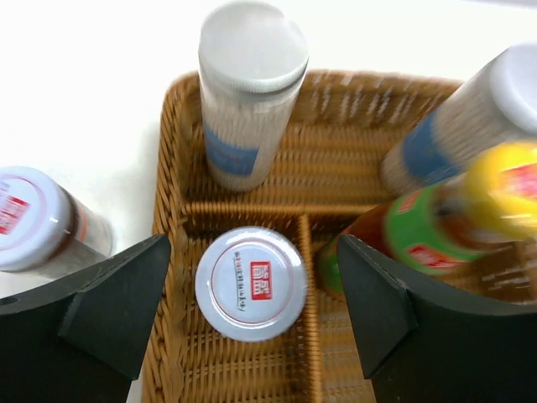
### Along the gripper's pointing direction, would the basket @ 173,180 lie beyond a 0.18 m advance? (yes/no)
No.

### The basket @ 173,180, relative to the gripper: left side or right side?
Left.

